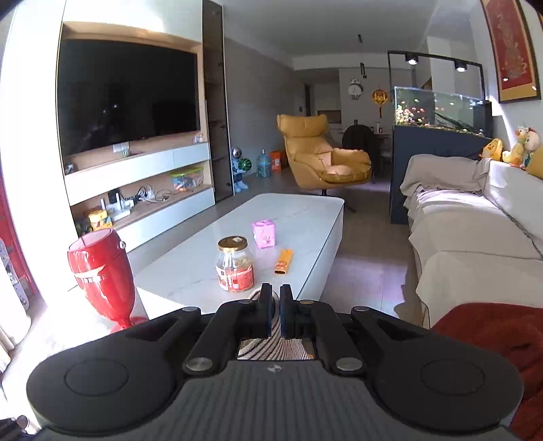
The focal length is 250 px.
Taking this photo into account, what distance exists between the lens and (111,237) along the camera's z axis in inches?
32.49

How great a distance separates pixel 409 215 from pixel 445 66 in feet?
8.639

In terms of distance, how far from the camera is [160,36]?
1762mm

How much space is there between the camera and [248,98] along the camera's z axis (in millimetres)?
3509

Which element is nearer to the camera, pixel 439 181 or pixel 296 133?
pixel 439 181

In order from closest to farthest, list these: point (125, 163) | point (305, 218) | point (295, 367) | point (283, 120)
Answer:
point (295, 367) < point (305, 218) < point (125, 163) < point (283, 120)

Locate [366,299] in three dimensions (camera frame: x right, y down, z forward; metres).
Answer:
(0.485, 0.368, 1.250)

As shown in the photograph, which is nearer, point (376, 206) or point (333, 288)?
point (333, 288)

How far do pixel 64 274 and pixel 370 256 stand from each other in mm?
2221

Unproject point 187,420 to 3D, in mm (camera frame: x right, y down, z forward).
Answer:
(-17, 36, 36)

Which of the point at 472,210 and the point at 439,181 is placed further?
the point at 439,181

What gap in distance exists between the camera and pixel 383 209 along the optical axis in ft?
8.130

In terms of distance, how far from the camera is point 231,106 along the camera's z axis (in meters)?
3.140

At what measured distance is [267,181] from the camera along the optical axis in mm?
3900

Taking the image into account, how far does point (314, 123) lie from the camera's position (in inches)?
101.18

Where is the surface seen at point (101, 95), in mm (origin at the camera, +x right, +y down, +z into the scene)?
(-1386, -1078, 1464)

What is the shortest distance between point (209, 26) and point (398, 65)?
391.9cm

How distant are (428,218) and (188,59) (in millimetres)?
2687

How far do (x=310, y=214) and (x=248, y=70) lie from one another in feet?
10.482

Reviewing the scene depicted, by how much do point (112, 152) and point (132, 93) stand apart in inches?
21.95

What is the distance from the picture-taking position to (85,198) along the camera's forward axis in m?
1.544

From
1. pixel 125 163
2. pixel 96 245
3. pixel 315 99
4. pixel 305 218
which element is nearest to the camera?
pixel 96 245

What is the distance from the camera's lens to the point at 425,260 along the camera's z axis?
99.1cm
